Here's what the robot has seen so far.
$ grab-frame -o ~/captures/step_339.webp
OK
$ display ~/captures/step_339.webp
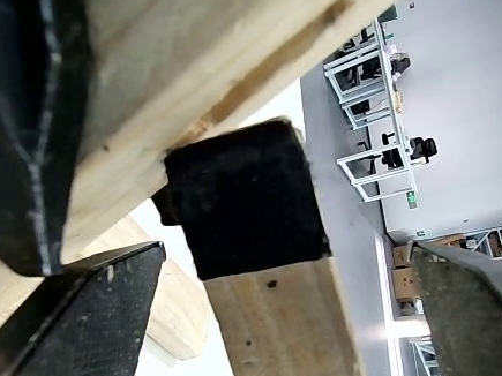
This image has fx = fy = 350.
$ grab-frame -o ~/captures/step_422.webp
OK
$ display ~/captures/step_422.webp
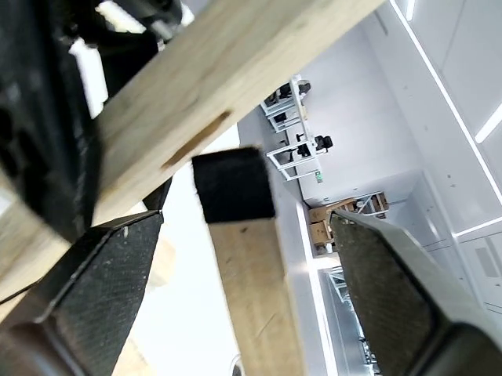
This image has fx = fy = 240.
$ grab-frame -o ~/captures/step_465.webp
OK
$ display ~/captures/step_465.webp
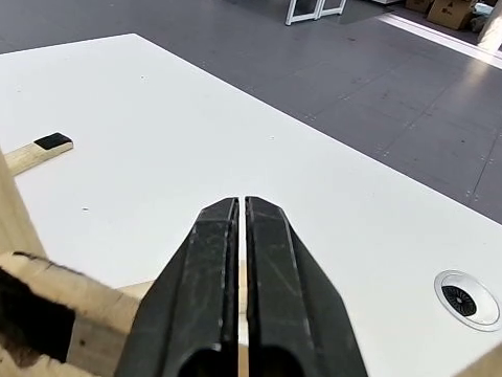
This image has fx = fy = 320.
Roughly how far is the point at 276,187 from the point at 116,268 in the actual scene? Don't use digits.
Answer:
Eighteen centimetres.
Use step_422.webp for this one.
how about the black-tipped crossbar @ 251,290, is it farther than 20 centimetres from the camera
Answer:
No.
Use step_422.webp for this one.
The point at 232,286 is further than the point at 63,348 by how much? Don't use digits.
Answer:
Five centimetres.
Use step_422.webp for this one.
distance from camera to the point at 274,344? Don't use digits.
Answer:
Eleven centimetres.
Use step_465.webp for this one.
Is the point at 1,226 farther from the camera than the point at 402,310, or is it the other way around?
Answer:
The point at 402,310.
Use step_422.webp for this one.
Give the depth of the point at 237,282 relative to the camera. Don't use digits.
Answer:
Ten centimetres.
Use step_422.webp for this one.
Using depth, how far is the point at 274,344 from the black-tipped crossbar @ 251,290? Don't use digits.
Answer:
Three centimetres.
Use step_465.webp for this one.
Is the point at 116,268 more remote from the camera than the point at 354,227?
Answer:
No.
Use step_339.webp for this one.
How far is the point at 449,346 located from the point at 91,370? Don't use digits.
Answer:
Eight centimetres.
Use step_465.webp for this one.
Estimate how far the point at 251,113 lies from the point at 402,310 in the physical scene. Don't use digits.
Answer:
Thirty-one centimetres.
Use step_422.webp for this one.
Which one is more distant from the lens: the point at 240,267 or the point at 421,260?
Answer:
The point at 240,267.
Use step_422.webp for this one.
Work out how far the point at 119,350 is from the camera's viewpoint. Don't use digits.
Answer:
Seven centimetres.
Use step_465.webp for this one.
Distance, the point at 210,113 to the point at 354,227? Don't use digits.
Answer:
Twenty-five centimetres.
